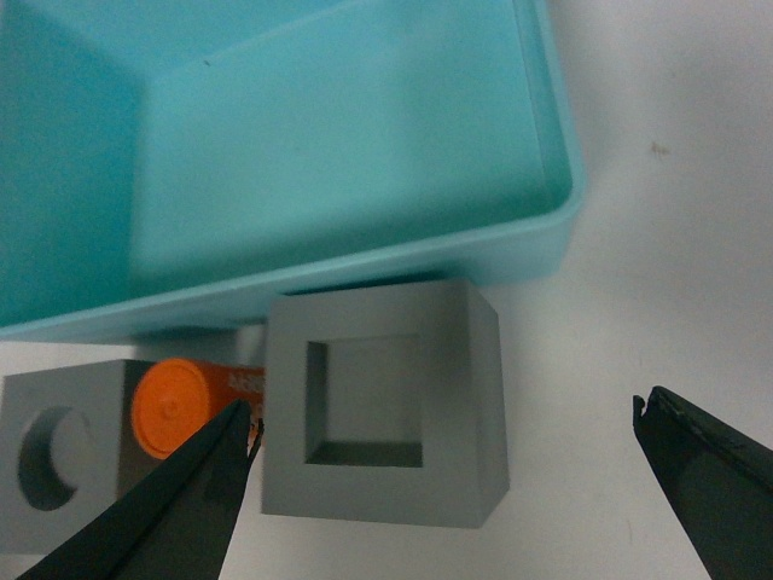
<question>how much further forward from the gripper tips to the orange cylinder
Give it in cm. Digits only.</question>
<answer>9.2</answer>
<question>The gripper must shift which way to line up with the orange cylinder, left or right?</question>
<answer>left</answer>
